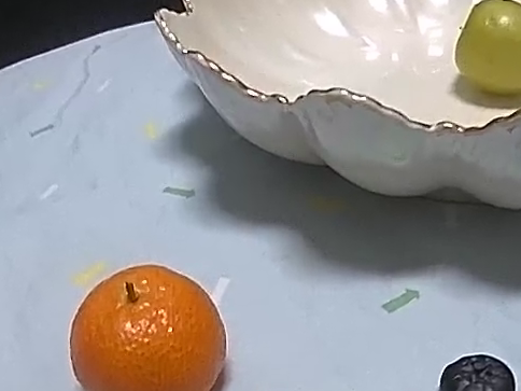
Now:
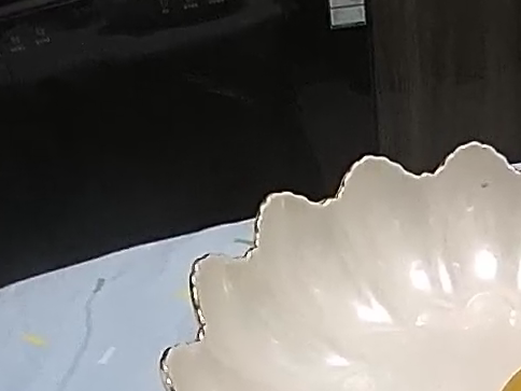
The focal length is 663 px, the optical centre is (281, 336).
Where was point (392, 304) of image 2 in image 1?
[353, 21]
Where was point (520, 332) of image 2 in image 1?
hidden
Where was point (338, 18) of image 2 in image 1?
out of view
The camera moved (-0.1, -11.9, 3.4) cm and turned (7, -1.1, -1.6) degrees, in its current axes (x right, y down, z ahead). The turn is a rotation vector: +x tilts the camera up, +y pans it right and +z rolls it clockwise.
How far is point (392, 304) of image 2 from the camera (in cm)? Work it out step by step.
Match in image 1: (353, 21)
Lens distortion: too large to triangulate
Depth by eye ≈ 34.6 cm
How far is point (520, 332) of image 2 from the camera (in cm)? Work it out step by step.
Match in image 1: hidden, so can't triangulate
Depth by eye ≈ 33.4 cm
